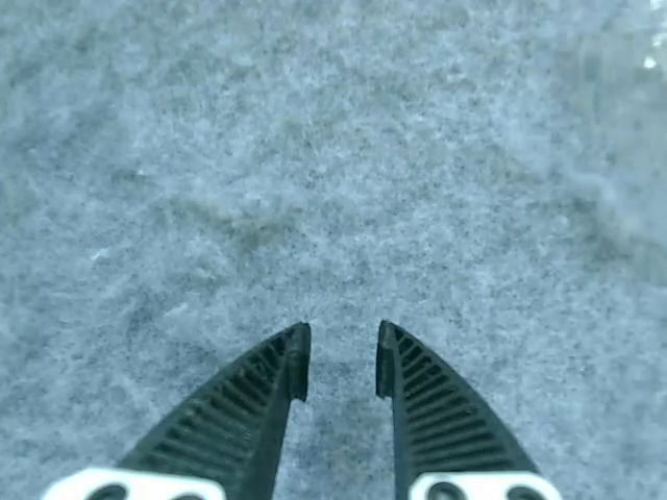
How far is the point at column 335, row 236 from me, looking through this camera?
roughly 140 mm
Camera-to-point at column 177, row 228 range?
roughly 141 mm
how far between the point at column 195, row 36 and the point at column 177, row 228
roughly 62 mm
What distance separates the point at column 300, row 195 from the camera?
roughly 141 mm
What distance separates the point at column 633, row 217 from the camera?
roughly 137 mm
